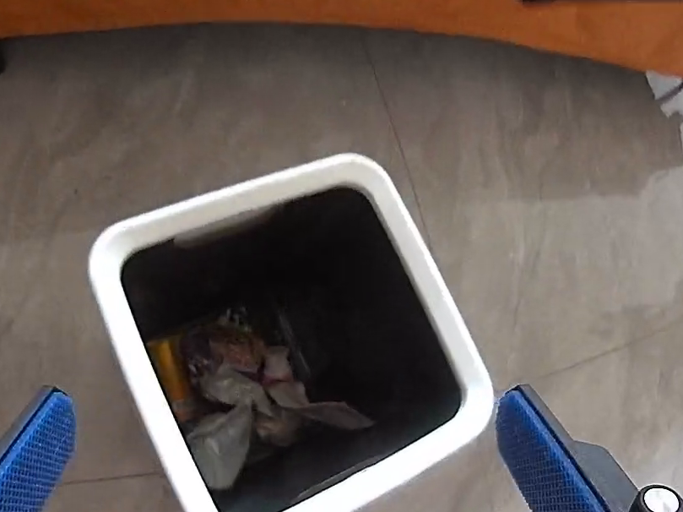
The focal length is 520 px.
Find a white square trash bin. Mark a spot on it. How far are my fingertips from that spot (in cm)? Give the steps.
Where the fingertips would meet: at (279, 388), depth: about 13.1 cm
White square trash bin: at (323, 242), depth: about 44.4 cm
Forward = object depth - fingertip depth = 44.4 - 13.1 = 31.3 cm
Right of the fingertips: about 3.8 cm
Down from the fingertips: about -4.4 cm
Straight-line distance = sqrt(forward^2 + right^2 + down^2) = sqrt(31.3^2 + 3.8^2 + (-4.4)^2) = 31.8 cm
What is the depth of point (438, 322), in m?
0.330
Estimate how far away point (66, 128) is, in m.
0.630
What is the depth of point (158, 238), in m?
0.303
